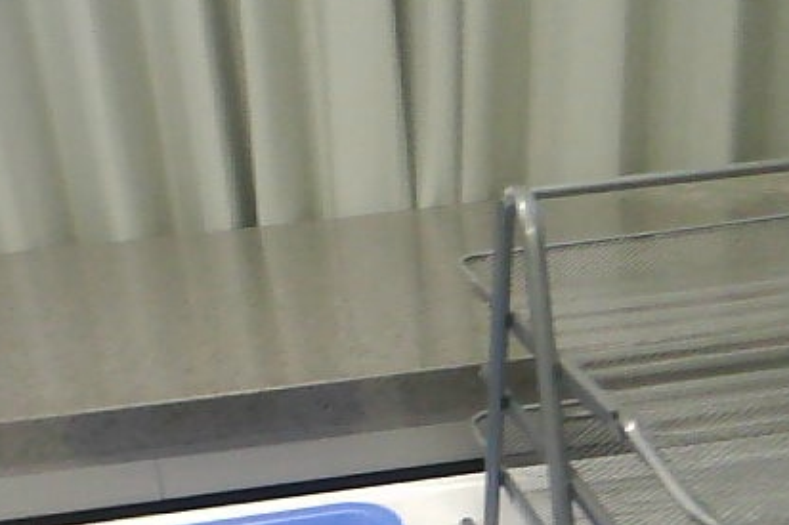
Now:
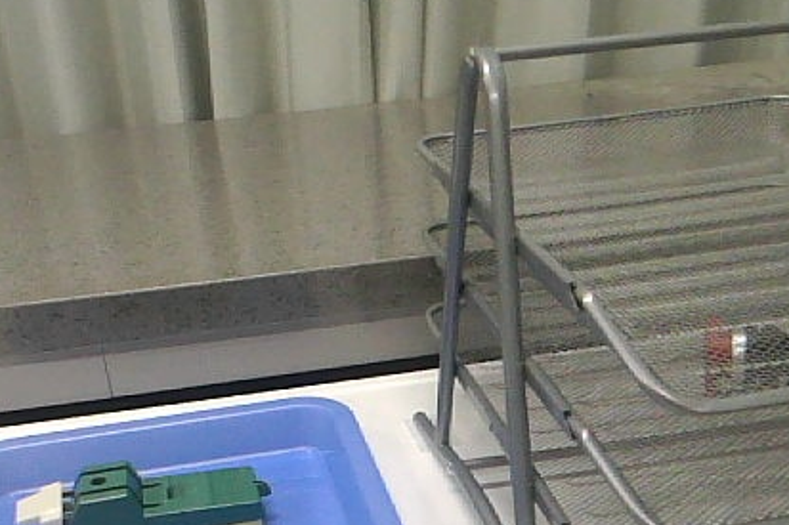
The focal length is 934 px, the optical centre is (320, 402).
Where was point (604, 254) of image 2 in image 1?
[644, 374]
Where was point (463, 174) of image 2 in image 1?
[502, 298]
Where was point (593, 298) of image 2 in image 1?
[635, 426]
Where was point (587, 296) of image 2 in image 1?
[629, 425]
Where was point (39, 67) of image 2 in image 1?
[95, 180]
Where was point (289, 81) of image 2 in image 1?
[331, 189]
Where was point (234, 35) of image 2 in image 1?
[279, 148]
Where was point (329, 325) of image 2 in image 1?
[374, 430]
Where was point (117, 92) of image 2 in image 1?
[168, 201]
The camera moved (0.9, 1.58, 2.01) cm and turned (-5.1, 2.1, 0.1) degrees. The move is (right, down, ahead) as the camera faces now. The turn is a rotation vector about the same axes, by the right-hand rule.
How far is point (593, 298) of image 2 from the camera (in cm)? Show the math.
Match in image 1: (635, 426)
Lens distortion: small
With the camera's turn undone = (635, 426) rotated by (5.1, -2.1, -0.1) degrees = (598, 342)
Disparity in y = 342 − 298 = 44 px
Pixels from centre = 342 − 402 = -60 px
Depth = (focal length × move down − pixels from centre × move ahead) ÷ disparity = (934 × 1.58 − (-60) × 2.01) ÷ 44 = (1475.72 − (-120.6)) ÷ 44 = 1596.32 ÷ 44 = 36.3 cm
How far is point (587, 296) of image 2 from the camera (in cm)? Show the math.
Match in image 1: (629, 425)
Lens distortion: small
With the camera's turn undone = (629, 425) rotated by (5.1, -2.1, -0.1) degrees = (592, 341)
Disparity in y = 341 − 296 = 45 px
Pixels from centre = 341 − 402 = -61 px
Depth = (focal length × move down − pixels from centre × move ahead) ÷ disparity = (934 × 1.58 − (-61) × 2.01) ÷ 45 = (1475.72 − (-122.61)) ÷ 45 = 1598.33 ÷ 45 = 35.5 cm
